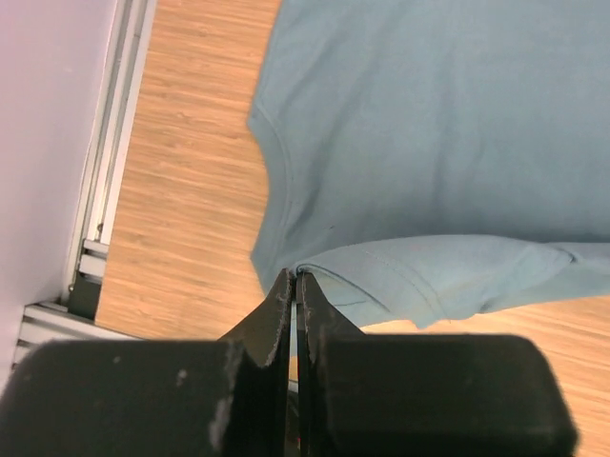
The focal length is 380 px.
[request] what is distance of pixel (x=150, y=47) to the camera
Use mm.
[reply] 408 mm
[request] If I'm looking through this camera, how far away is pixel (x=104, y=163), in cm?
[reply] 43.4 cm
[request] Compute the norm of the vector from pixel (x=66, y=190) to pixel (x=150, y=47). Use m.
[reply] 0.196 m
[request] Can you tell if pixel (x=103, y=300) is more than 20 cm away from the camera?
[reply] yes
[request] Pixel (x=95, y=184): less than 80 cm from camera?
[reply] yes
